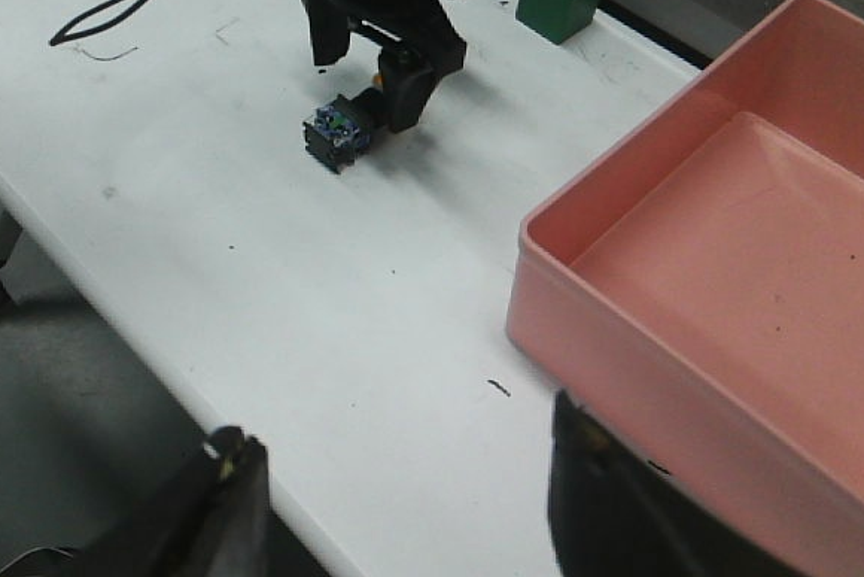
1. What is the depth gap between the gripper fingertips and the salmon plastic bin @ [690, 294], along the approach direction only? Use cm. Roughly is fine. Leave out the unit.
35
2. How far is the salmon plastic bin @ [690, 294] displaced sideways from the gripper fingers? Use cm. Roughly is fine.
19 to the right
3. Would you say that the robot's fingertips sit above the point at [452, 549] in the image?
yes
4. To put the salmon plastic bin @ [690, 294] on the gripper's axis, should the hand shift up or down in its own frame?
down
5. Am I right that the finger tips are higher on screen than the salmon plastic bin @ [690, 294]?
no
